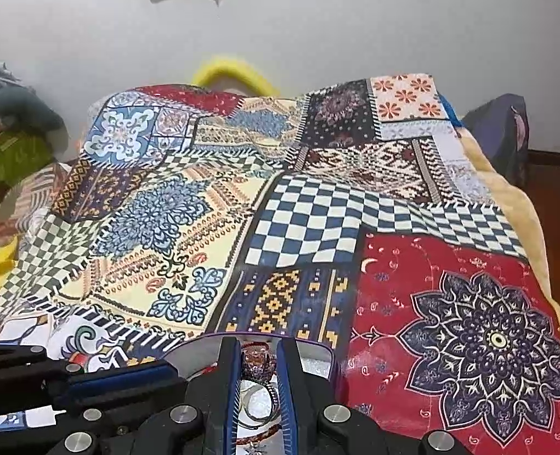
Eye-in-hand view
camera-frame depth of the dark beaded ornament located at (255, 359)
Around 16.8 centimeters.

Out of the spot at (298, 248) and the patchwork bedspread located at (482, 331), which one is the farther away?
The spot at (298, 248).

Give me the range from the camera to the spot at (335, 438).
Around 6.9 centimeters.

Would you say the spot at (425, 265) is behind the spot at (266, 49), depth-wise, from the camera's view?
Nope.

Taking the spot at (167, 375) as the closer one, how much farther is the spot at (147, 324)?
Around 10.3 centimeters.

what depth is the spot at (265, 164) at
Around 49.3 centimeters.

